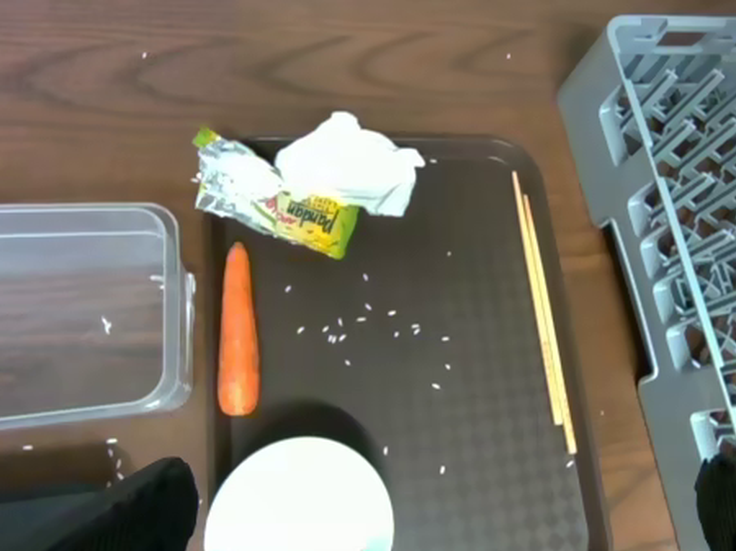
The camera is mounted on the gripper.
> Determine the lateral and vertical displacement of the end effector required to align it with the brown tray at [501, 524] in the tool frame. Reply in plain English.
Translate 4.2 cm to the right and 27.6 cm down.
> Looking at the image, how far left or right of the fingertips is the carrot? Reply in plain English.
It's 15.5 cm to the left.
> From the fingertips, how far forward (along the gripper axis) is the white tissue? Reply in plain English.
About 38.1 cm.
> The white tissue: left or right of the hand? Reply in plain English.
Left, no doubt.
